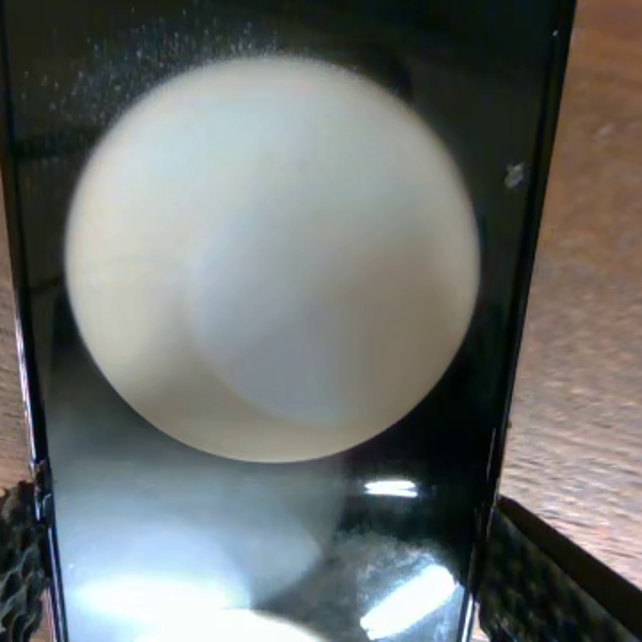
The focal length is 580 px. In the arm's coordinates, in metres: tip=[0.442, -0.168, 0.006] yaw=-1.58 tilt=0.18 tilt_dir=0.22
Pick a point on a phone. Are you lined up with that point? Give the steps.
Phone: at (318, 550)
Going straight down, the gripper lands at: (269, 510)
Gap right in the image ≈ 0.009 m
Gap up in the image ≈ -0.008 m
Image right, in the arm's axes = (cos(yaw), sin(yaw)) = (cos(-1.58), sin(-1.58)) = (-0.009, -1.000)
Image up, in the arm's axes = (-sin(yaw), cos(yaw)) = (1.000, -0.009)
Move = gap right × image right + gap up × image up = 0.009 × (-0.009, -1.000) + (-0.008) × (1.000, -0.009) = (-0.008, -0.009) m
Goal = tip + move = (0.442, -0.168) + (-0.008, -0.009) = (0.434, -0.177) m
Distance to move = √((-0.008)² + (-0.009)²) = 0.012 m
Lined up (within 0.02 m)? 0.012 < 0.02, so yes
